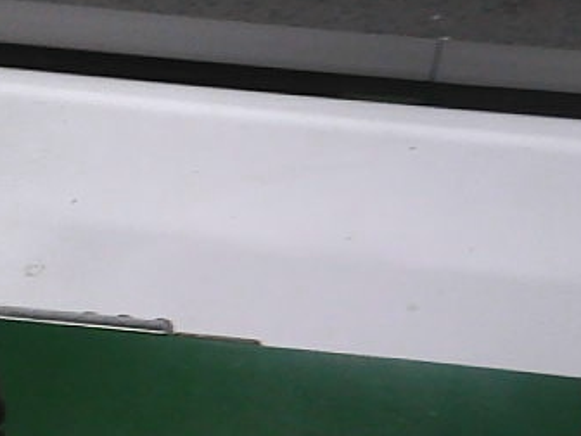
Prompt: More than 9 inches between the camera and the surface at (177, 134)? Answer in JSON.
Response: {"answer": true}

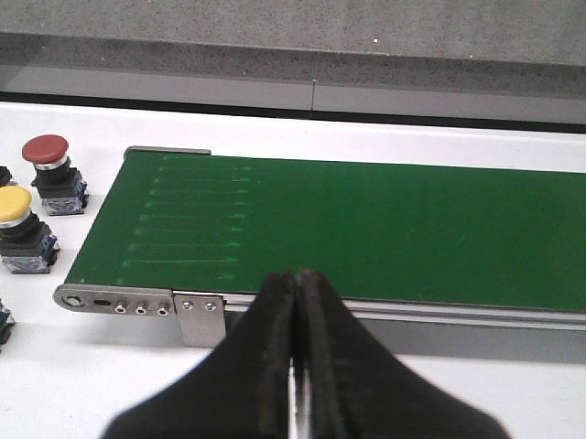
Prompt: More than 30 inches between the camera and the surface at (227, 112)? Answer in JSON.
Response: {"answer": false}

